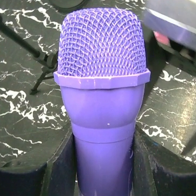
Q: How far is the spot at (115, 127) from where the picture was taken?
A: 0.101 meters
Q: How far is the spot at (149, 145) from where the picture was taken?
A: 0.095 meters
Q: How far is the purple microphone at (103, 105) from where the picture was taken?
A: 0.095 meters
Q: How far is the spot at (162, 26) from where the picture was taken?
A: 0.102 meters
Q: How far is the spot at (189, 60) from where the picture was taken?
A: 0.180 meters
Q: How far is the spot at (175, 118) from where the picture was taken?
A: 0.452 meters
